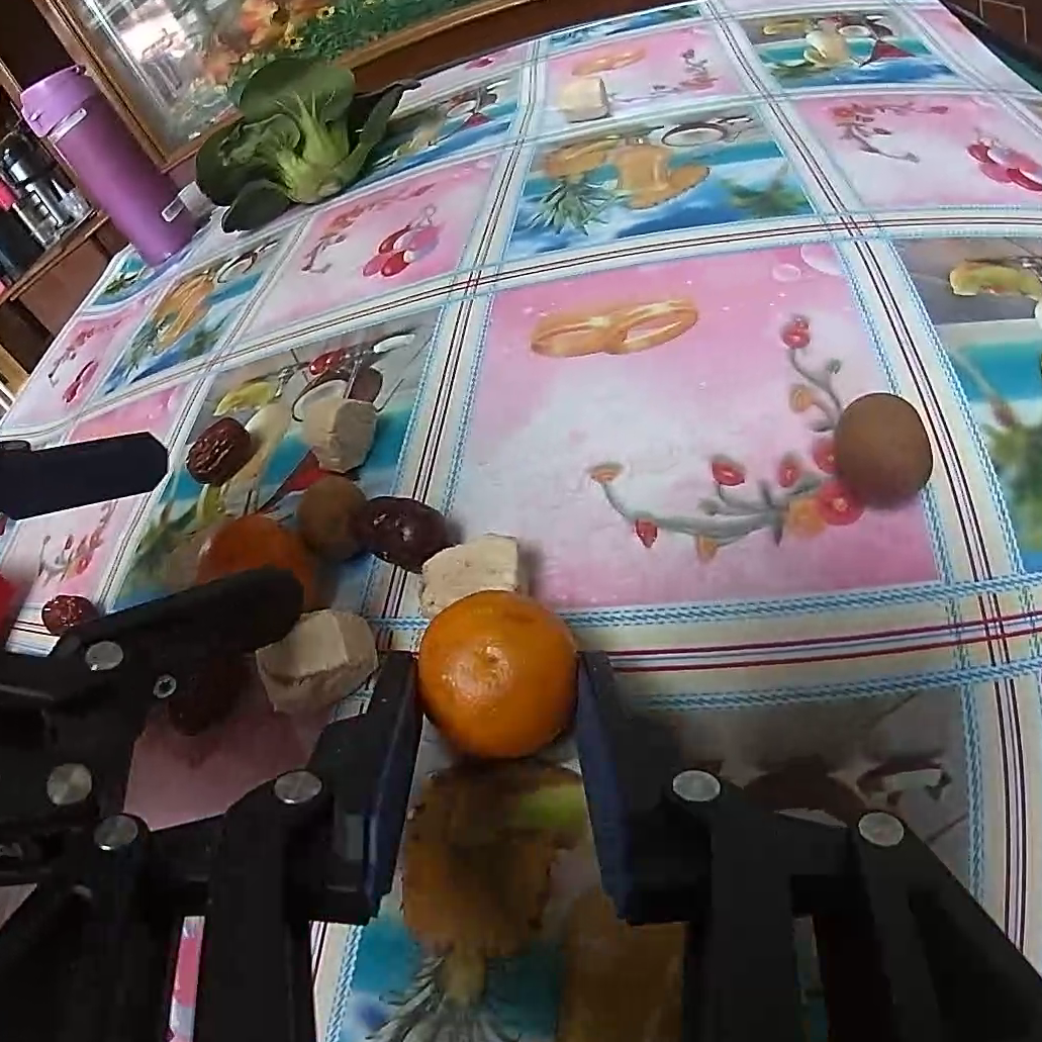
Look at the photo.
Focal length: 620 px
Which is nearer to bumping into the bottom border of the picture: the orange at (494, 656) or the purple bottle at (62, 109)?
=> the orange
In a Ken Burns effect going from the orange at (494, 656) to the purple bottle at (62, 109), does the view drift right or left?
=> left
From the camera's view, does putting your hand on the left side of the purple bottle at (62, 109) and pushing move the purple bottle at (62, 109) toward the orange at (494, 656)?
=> yes
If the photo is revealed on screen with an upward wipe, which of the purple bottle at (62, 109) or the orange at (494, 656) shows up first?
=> the orange
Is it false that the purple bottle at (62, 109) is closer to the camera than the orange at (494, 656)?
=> yes
